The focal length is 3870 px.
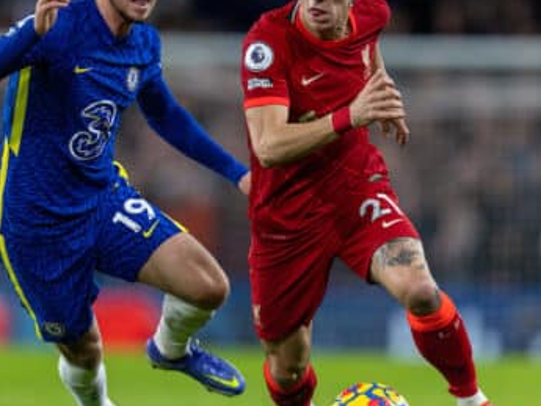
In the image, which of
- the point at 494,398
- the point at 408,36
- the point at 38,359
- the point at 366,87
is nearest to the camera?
the point at 366,87

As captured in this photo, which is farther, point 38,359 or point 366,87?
point 38,359

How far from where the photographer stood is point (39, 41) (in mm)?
17655

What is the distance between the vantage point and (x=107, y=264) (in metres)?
18.5

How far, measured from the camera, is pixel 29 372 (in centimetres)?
3336

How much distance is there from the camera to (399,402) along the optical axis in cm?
1706

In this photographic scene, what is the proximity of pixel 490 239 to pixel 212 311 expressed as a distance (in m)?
20.3

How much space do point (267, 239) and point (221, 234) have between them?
21.7 m

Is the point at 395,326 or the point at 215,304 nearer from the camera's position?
the point at 215,304

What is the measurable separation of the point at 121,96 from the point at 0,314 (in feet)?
78.1

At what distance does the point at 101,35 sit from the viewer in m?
18.2

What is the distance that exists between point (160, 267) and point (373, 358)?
68.2ft

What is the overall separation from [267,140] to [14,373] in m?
16.0

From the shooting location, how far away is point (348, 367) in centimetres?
3443

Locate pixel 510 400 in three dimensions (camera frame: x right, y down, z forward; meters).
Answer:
(1.78, 1.46, 28.68)

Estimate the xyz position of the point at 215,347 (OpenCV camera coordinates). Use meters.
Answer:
(-0.57, 1.51, 40.47)

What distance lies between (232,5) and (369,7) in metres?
28.2

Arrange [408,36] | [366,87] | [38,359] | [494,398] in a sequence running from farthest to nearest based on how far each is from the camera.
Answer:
[408,36], [38,359], [494,398], [366,87]

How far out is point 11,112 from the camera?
18.2 metres

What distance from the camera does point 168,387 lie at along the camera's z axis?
104ft

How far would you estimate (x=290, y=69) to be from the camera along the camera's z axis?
58.6 ft

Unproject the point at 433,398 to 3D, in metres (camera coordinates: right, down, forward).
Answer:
(1.22, 1.47, 29.07)

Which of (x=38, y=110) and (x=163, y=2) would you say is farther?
(x=163, y=2)
